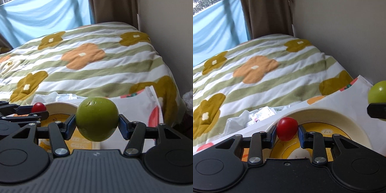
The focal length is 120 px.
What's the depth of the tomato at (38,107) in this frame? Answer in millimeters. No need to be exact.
221 mm
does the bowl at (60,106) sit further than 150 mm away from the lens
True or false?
True
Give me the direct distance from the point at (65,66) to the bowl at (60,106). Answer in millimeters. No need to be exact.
476 mm
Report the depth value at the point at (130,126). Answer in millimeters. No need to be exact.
101 mm
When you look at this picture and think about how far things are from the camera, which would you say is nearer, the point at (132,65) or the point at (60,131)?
The point at (60,131)
